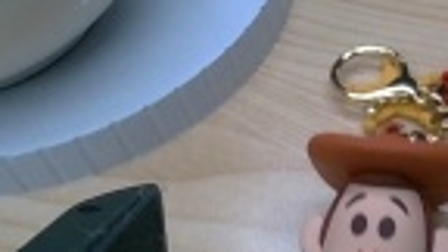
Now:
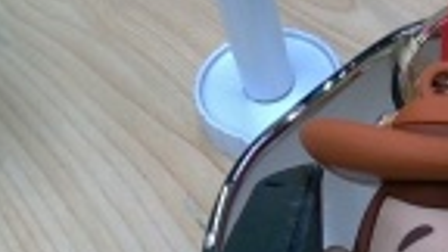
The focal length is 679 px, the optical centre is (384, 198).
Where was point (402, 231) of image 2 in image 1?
moved
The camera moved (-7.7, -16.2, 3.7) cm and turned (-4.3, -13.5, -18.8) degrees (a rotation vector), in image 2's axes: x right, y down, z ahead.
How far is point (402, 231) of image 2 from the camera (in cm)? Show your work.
Match in image 1: it moved, so can't triangulate
Estimated depth ~ 9.2 cm
